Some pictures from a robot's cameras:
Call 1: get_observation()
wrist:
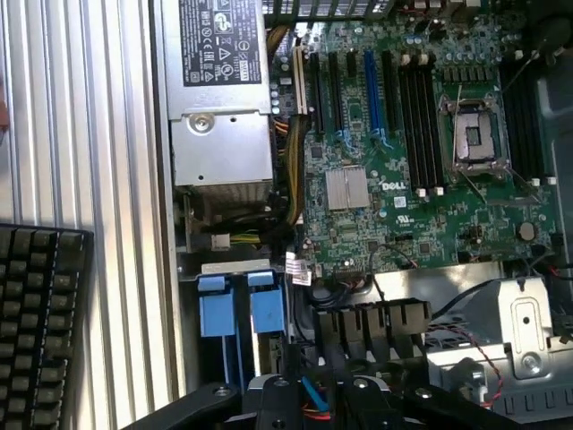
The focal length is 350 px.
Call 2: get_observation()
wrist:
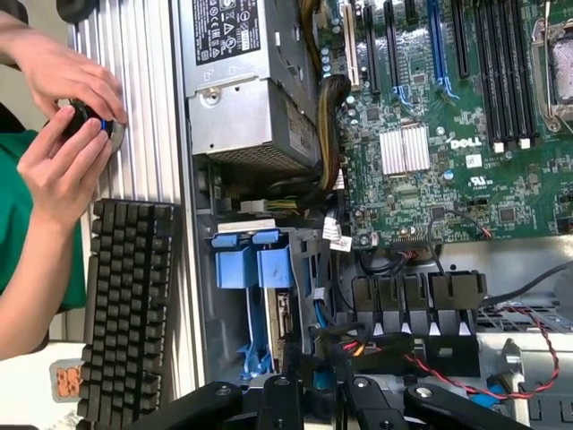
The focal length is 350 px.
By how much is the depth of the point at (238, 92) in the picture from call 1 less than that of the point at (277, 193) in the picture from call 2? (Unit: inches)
3.4 in
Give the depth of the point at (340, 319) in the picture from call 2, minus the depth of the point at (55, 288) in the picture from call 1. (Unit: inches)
-2.0 in
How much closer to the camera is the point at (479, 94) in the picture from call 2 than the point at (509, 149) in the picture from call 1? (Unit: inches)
2.9 in
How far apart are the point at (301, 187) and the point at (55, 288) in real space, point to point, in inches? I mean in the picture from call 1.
About 10.0 in
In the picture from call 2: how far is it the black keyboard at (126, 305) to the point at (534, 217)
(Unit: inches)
About 17.5 in
